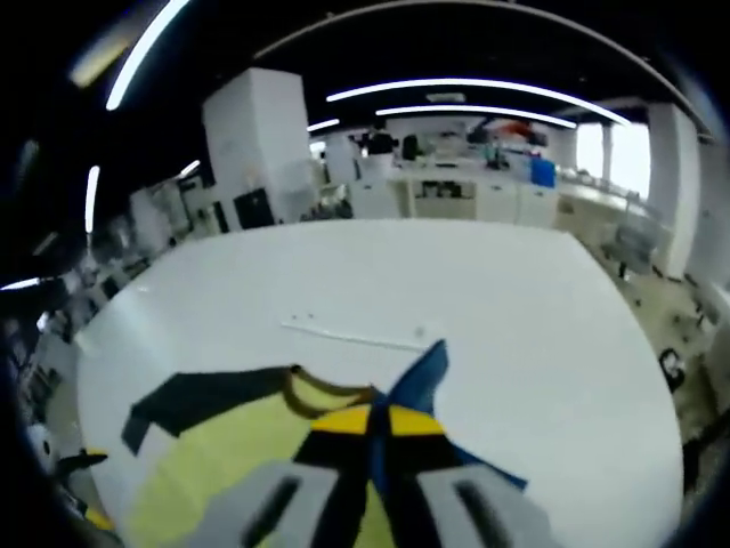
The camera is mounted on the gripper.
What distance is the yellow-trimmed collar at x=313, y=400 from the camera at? ~28.4 cm.
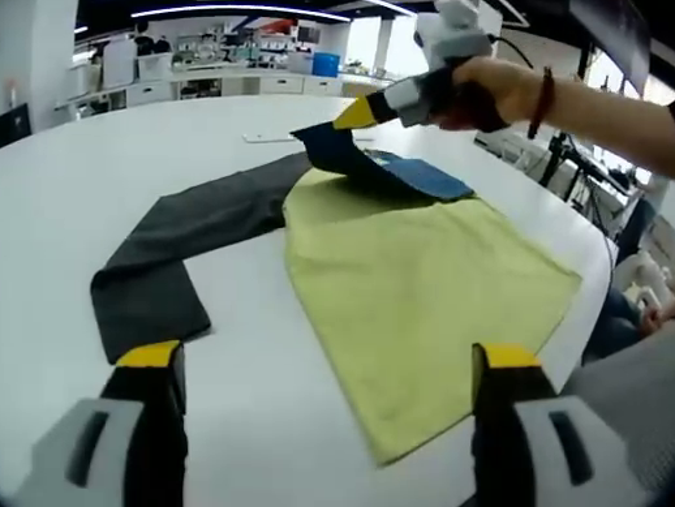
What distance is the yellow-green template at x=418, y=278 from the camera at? ~25.5 cm.
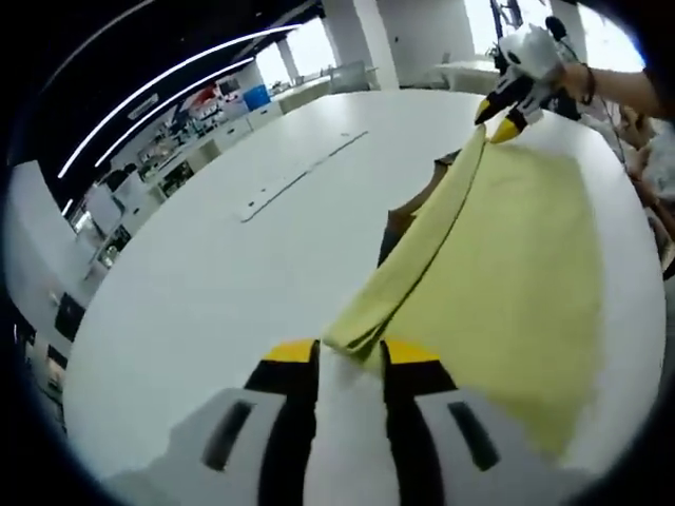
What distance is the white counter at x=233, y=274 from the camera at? ~22.8 cm.
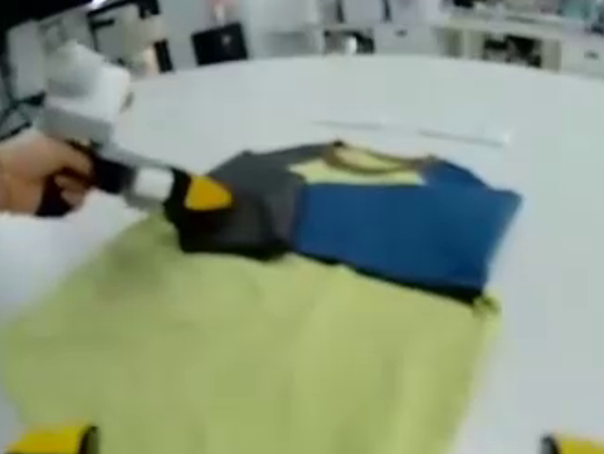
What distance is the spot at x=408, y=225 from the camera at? ~30.7 cm.
